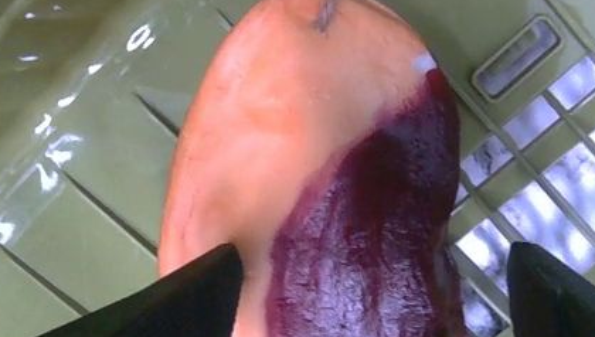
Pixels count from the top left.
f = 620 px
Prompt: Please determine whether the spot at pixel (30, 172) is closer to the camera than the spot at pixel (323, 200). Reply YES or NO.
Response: NO

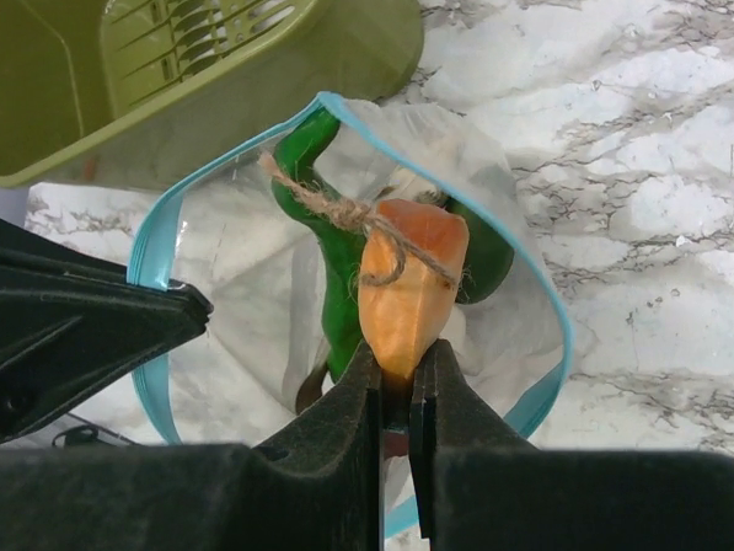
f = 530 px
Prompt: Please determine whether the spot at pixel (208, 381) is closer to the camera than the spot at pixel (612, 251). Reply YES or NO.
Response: NO

